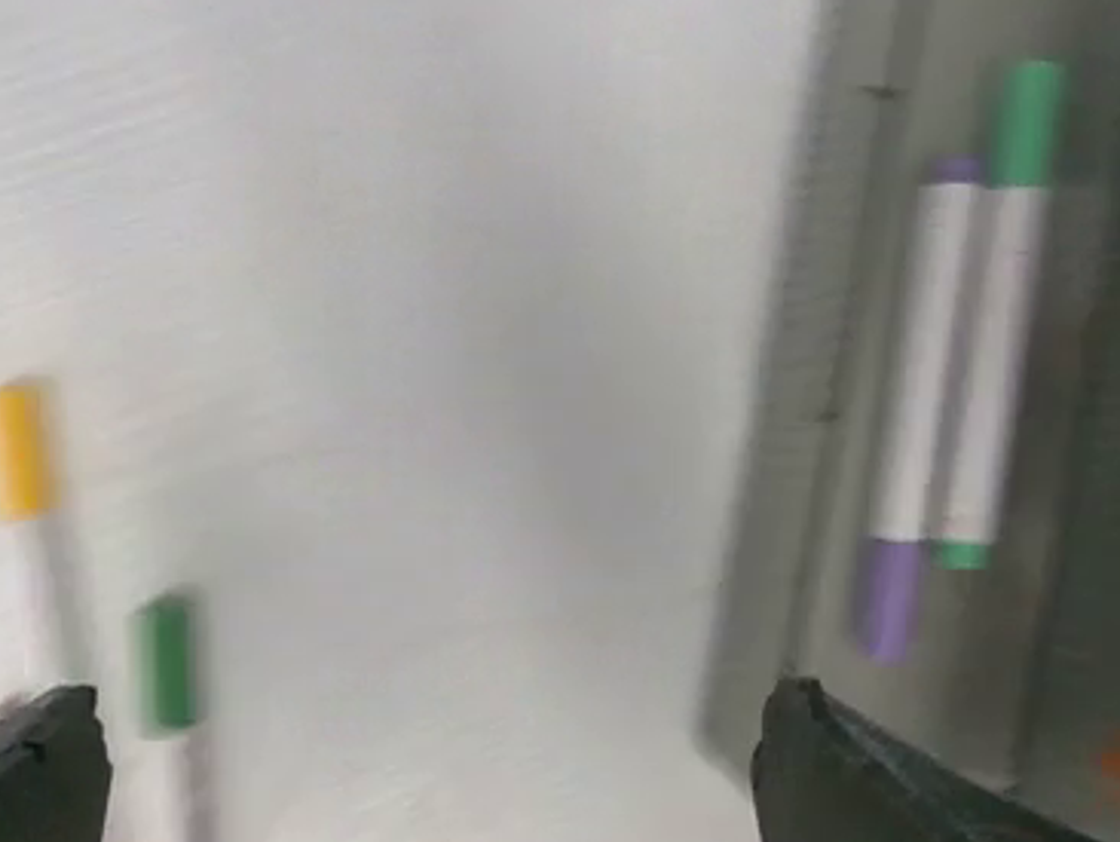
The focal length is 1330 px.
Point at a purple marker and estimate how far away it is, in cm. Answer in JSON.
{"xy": [950, 200], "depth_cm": 31.4}
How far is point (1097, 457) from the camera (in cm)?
27.3
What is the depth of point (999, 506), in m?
0.322
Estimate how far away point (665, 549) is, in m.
0.335
